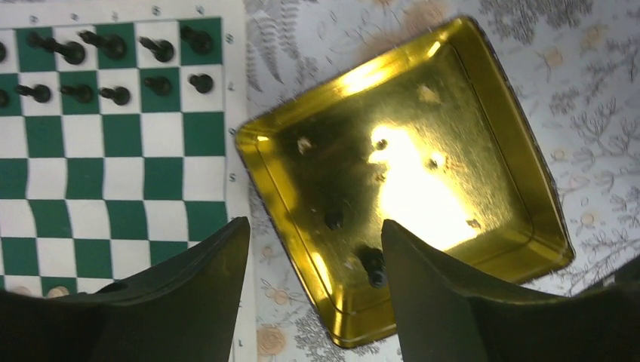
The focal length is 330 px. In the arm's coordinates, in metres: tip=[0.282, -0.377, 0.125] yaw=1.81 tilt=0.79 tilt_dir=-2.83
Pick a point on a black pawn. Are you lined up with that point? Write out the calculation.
Black pawn: at (201, 81)
Where the gripper would land if lowered vertically: (330, 196)
Offset right in the picture ≈ -0.104 m
Offset up in the picture ≈ 0.092 m
Picture right, in the arm's axes = (cos(yaw), sin(yaw)) = (cos(1.81), sin(1.81)) = (-0.237, 0.972)
Picture up, in the arm's axes = (-sin(yaw), cos(yaw)) = (-0.972, -0.237)
Move = offset right * picture right + offset up * picture up = -0.104 * (-0.237, 0.972) + 0.092 * (-0.972, -0.237) = (-0.065, -0.123) m
New position = tip + move = (0.282, -0.377) + (-0.065, -0.123) = (0.217, -0.500) m
Distance to move = sqrt((-0.065)^2 + (-0.123)^2) = 0.139 m
Lined up (within 0.02 m)? 0.139 >= 0.02, so no
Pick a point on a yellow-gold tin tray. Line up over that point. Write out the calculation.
Yellow-gold tin tray: at (401, 145)
Where the gripper would land if lowered vertically: (330, 196)
Offset right in the picture ≈ 0.055 m
Offset up in the picture ≈ 0.041 m
Picture right, in the arm's axes = (cos(yaw), sin(yaw)) = (cos(1.81), sin(1.81)) = (-0.237, 0.972)
Picture up, in the arm's axes = (-sin(yaw), cos(yaw)) = (-0.972, -0.237)
Move = offset right * picture right + offset up * picture up = 0.055 * (-0.237, 0.972) + 0.041 * (-0.972, -0.237) = (-0.053, 0.044) m
New position = tip + move = (0.282, -0.377) + (-0.053, 0.044) = (0.229, -0.333) m
Distance to move = sqrt((-0.053)^2 + 0.044^2) = 0.069 m
Lined up before moving (within 0.02 m)? 0.069 >= 0.02, so no
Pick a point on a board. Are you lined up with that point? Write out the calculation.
Board: at (125, 181)
Where the gripper would land if lowered vertically: (330, 196)
Offset right in the picture ≈ -0.179 m
Offset up in the picture ≈ 0.011 m
Picture right, in the arm's axes = (cos(yaw), sin(yaw)) = (cos(1.81), sin(1.81)) = (-0.237, 0.972)
Picture up, in the arm's axes = (-sin(yaw), cos(yaw)) = (-0.972, -0.237)
Move = offset right * picture right + offset up * picture up = -0.179 * (-0.237, 0.972) + 0.011 * (-0.972, -0.237) = (0.032, -0.177) m
New position = tip + move = (0.282, -0.377) + (0.032, -0.177) = (0.314, -0.554) m
Distance to move = sqrt(0.032^2 + (-0.177)^2) = 0.180 m
Lined up (within 0.02 m)? 0.180 >= 0.02, so no
